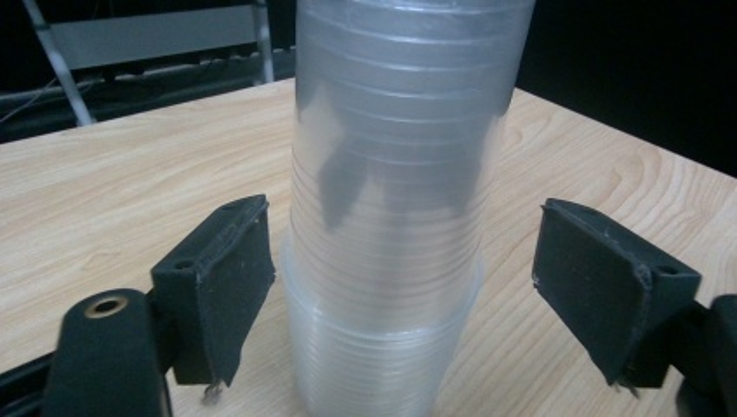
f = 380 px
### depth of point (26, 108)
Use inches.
~59.9 in.

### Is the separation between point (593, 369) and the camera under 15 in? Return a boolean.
True

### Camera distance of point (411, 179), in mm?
~87 mm.

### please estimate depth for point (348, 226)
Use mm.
~97 mm.

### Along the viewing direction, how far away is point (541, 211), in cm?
~30.4 cm.

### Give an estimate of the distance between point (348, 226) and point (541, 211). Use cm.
~25.3 cm.

